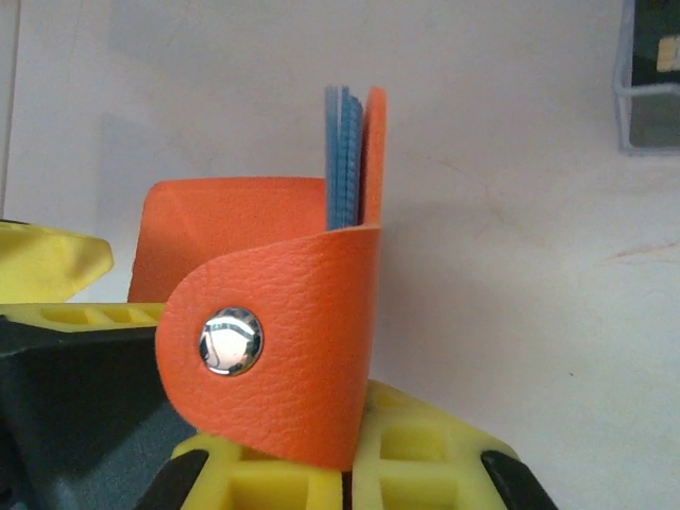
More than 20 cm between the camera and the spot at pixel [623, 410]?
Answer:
no
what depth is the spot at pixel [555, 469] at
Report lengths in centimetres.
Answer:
I'd say 12.3 cm.
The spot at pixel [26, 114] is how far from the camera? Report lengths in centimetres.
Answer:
Roughly 48.2 cm from the viewpoint.
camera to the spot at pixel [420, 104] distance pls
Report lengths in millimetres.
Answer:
That's 162 mm.
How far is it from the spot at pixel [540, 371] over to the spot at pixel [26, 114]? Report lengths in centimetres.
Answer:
Estimated: 58.9 cm.
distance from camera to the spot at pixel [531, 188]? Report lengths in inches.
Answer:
Around 5.3 in.
